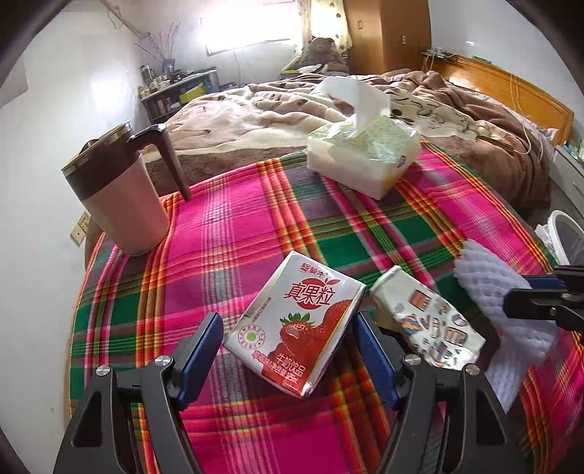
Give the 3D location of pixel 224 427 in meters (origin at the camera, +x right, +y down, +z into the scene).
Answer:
(-0.041, 0.108, 0.107)

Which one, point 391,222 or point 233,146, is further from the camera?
point 233,146

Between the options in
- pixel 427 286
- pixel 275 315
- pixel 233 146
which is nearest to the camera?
pixel 275 315

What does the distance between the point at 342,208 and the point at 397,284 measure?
0.371 ft

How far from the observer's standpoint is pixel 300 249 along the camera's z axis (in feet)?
0.619

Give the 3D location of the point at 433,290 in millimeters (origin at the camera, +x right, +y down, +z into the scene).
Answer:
(111, 27, 146)

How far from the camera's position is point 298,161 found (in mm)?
273

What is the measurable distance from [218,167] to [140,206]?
0.248 metres

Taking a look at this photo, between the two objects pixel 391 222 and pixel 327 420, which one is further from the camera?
pixel 391 222

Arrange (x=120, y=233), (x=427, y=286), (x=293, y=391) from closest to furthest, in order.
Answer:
(x=293, y=391)
(x=427, y=286)
(x=120, y=233)

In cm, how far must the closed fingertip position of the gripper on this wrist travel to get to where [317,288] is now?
2.4

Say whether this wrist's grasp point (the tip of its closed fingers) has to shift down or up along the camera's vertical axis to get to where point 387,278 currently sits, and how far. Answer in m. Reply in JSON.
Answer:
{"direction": "up", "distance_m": 0.022}

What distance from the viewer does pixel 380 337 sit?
90 millimetres

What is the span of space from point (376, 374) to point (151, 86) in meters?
2.467

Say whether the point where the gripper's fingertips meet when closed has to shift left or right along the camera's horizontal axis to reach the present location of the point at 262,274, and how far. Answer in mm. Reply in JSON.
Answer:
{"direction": "left", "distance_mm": 21}

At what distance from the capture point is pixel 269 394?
12.1cm

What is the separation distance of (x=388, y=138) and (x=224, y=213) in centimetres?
19.7

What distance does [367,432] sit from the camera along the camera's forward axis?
97mm

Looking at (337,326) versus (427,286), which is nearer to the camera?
(337,326)

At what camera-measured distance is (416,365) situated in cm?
6.8

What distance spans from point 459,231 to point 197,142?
545 millimetres

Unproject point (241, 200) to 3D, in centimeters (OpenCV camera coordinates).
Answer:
(-5.3, -6.2, 23.9)

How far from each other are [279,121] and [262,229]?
1.592 ft

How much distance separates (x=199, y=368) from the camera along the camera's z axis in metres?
0.080

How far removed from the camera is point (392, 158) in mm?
191

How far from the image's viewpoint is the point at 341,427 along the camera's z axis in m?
0.102

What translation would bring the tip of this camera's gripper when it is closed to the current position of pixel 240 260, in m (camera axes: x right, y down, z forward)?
(-0.042, -0.031, 0.059)
